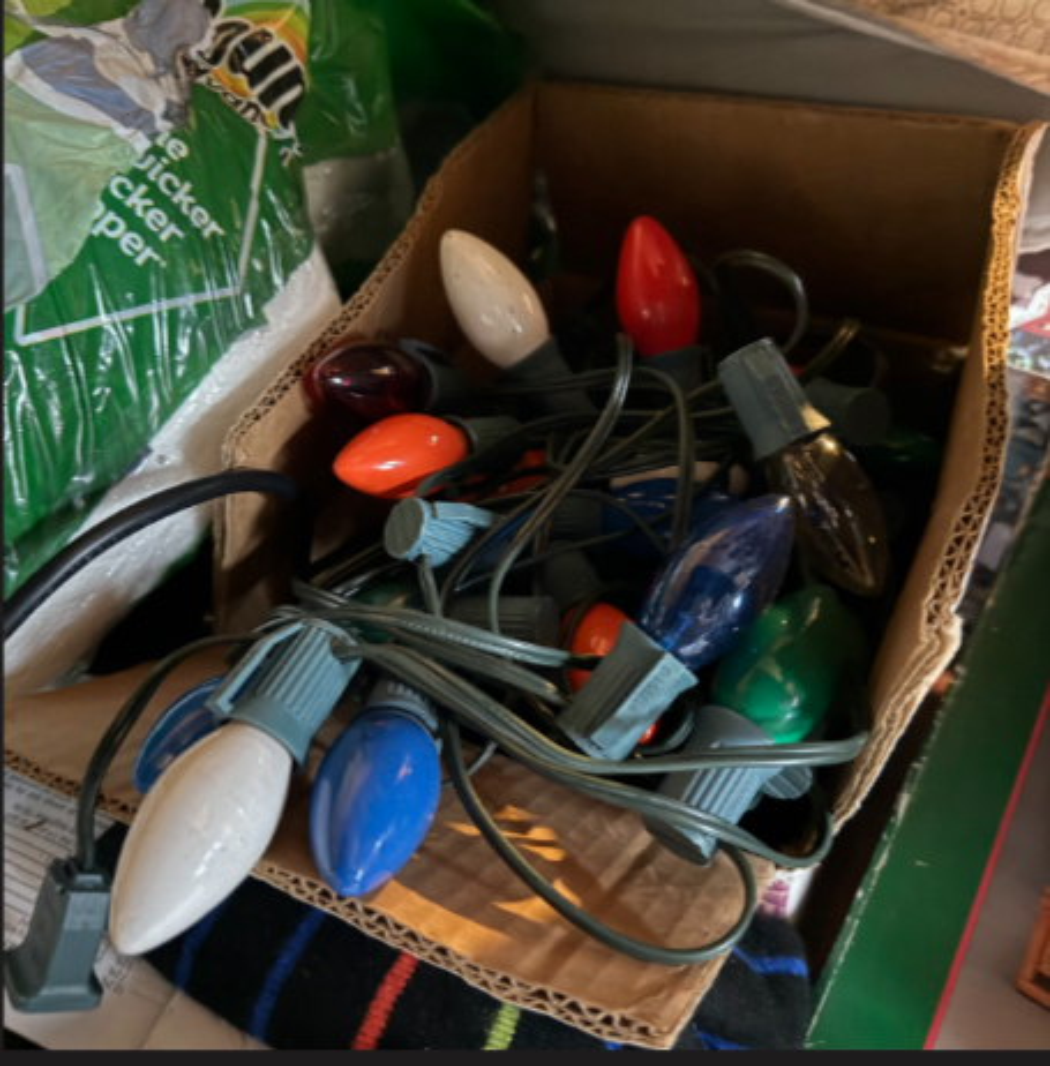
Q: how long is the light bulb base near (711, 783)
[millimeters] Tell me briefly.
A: Estimated 38 mm.
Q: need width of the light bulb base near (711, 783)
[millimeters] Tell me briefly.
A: Just about 22 mm.
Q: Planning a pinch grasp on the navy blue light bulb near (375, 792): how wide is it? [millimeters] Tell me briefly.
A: Around 30 mm, I'd say.
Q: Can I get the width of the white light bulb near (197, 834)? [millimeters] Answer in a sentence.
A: It's about 29 mm across.
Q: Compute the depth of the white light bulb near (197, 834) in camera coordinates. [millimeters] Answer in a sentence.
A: It's roughly 297 mm from the lens.
